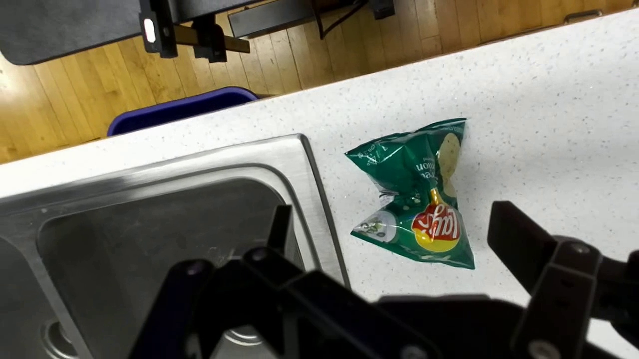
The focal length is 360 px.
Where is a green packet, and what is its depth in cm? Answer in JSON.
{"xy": [407, 160], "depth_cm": 32.0}
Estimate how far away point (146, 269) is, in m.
0.632
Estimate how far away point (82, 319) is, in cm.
54.0
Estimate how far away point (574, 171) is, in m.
0.373
